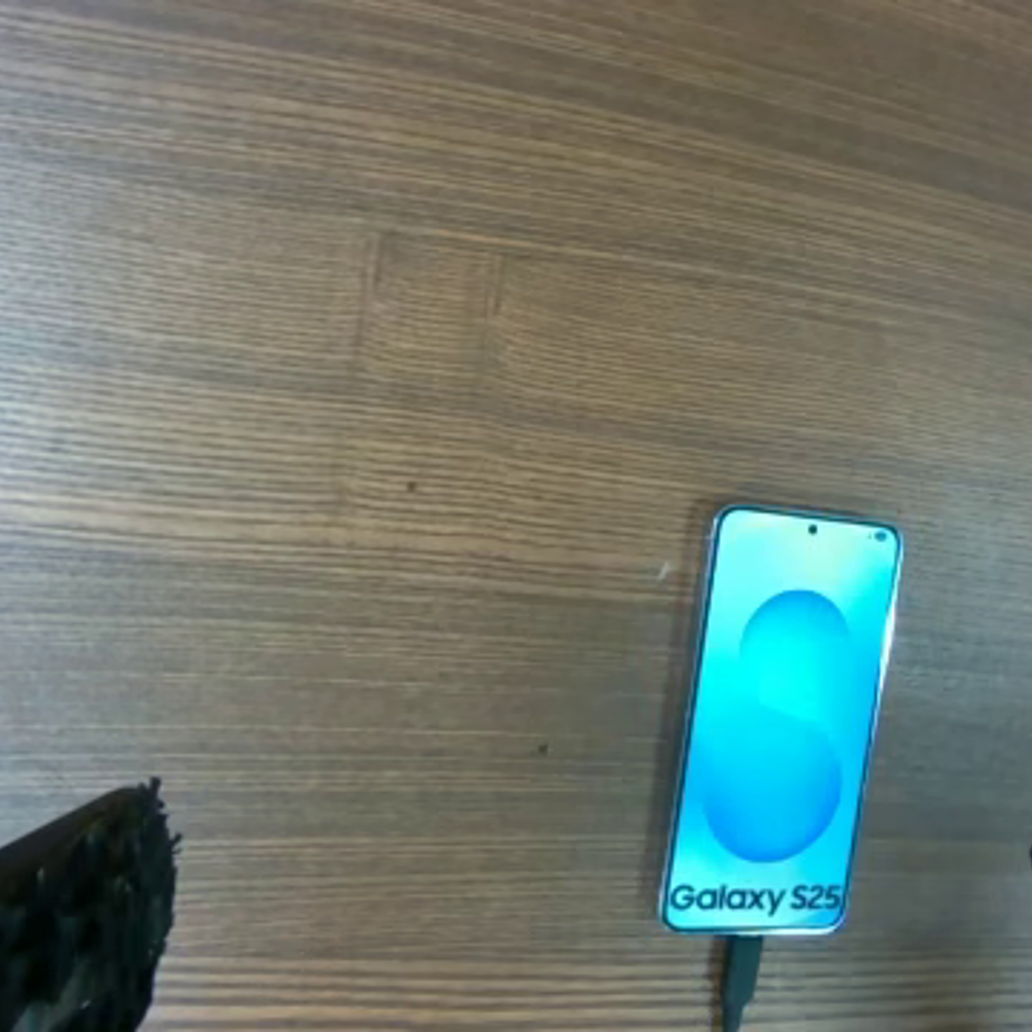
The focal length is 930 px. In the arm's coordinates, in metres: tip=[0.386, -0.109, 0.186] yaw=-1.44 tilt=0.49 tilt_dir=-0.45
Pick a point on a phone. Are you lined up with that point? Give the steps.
Phone: at (798, 626)
Going straight down, the gripper lands at: (438, 592)
Error right in the image ≈ 0.118 m
Error up in the image ≈ -0.014 m
Image right, in the arm's axes = (cos(yaw), sin(yaw)) = (cos(-1.44), sin(-1.44)) = (0.130, -0.991)
Image up, in the arm's axes = (-sin(yaw), cos(yaw)) = (0.991, 0.130)
Move = error right × image right + error up × image up = 0.118 × (0.130, -0.991) + (-0.014) × (0.991, 0.130) = (0.001, -0.119) m
Target = tip + move = (0.386, -0.109) + (0.001, -0.119) = (0.387, -0.228) m
Distance to move = √(0.001² + (-0.119)²) = 0.119 m
Lined up (within 0.02 m)? 0.119 ≥ 0.02, so no
